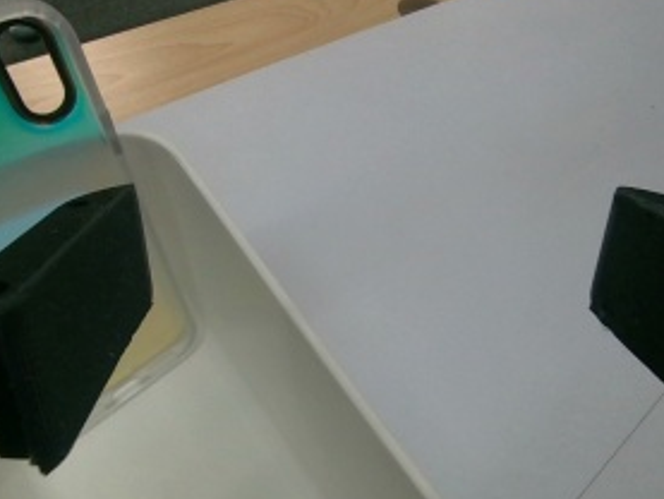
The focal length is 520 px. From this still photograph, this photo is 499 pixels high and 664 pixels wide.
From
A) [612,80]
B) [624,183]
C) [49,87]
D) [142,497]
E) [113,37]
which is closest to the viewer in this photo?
[49,87]

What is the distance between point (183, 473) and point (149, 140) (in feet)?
0.427

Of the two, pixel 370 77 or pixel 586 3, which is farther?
pixel 586 3

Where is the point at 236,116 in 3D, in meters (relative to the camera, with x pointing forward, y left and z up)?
(0.322, 0.059, 0.082)

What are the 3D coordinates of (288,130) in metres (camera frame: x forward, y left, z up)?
(0.322, 0.026, 0.073)

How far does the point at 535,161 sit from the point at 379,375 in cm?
18.9

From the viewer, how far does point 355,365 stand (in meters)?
0.244

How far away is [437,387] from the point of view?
0.245 m

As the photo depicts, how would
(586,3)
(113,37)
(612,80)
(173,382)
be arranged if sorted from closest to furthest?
(173,382), (113,37), (612,80), (586,3)

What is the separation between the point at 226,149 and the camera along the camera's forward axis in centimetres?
30.5

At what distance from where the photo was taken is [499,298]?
0.914 feet

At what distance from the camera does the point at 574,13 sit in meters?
0.454

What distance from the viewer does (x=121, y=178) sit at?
0.597ft

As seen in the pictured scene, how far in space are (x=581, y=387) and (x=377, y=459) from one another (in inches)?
6.34

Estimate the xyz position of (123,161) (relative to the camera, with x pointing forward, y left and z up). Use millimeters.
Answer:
(179, 71, 30)

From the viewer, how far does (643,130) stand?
1.238ft

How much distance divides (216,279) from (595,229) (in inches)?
9.44

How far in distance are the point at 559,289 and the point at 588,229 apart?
0.176 ft

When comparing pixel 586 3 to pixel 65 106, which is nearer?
pixel 65 106

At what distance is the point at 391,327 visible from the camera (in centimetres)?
25.9

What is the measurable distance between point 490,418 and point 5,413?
0.715 ft

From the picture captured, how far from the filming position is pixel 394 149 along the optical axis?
327mm

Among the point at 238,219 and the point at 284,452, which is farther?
the point at 238,219
